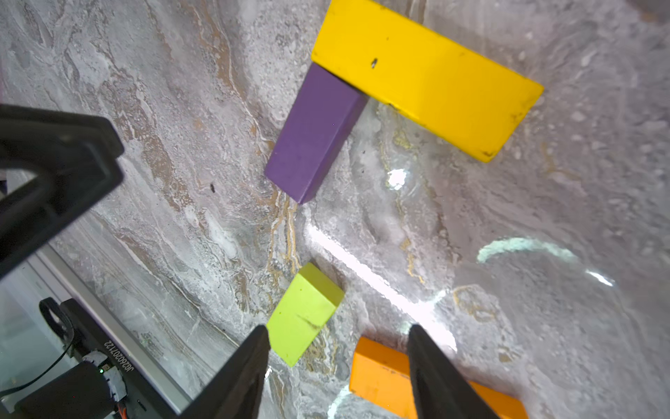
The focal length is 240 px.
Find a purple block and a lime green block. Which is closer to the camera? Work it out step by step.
Purple block: pixel (315, 130), depth ≈ 11.7 cm
Lime green block: pixel (304, 316), depth ≈ 14.3 cm
Depths: 11.7 < 14.3
Answer: purple block
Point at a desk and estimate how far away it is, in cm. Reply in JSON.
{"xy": [544, 290], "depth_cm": 10.8}
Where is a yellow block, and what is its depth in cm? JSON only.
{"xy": [423, 79], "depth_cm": 9.6}
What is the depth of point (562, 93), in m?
0.093
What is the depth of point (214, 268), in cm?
18.6
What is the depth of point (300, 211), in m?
0.147
